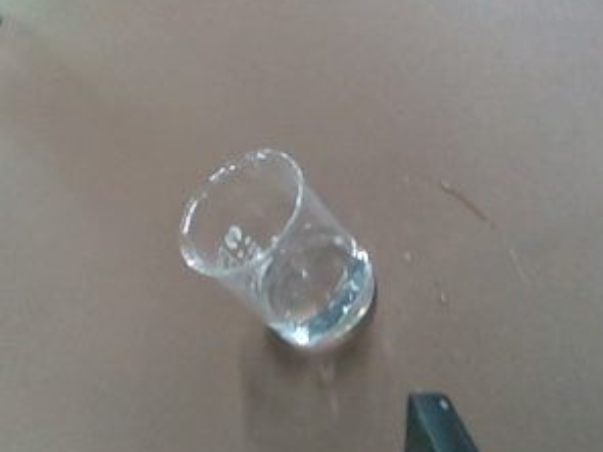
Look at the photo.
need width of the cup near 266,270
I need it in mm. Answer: Around 41 millimetres
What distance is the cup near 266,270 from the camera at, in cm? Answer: Around 25.2 centimetres
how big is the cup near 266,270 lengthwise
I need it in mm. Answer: Around 72 millimetres
